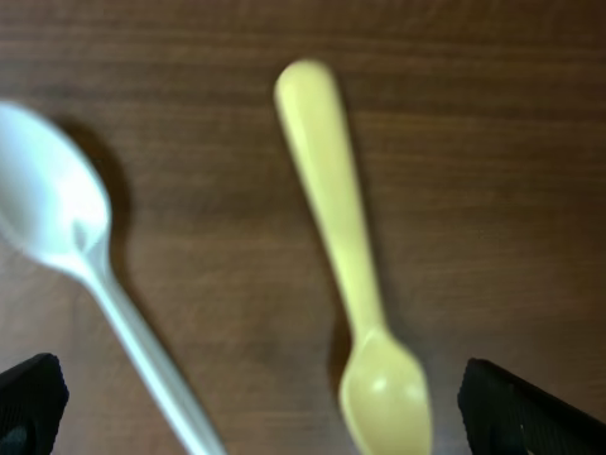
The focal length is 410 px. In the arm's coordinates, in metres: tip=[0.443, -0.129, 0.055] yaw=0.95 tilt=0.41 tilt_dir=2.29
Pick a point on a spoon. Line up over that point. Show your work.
Spoon: pixel (35, 178)
Going straight down, the gripper lands at: (244, 311)
Offset right in the image ≈ -0.075 m
Offset up in the image ≈ 0.050 m
Image right, in the arm's axes = (cos(yaw), sin(yaw)) = (cos(0.95), sin(0.95)) = (0.582, 0.813)
Image up, in the arm's axes = (-sin(yaw), cos(yaw)) = (-0.813, 0.582)
Move = offset right × image right + offset up × image up = -0.075 × (0.582, 0.813) + 0.050 × (-0.813, 0.582) = (-0.084, -0.032) m
Goal = tip + move = (0.443, -0.129) + (-0.084, -0.032) = (0.359, -0.161) m
Distance to move = √((-0.084)² + (-0.032)²) = 0.090 m
Lined up before moving (within 0.02 m)? 0.090 ≥ 0.02, so no
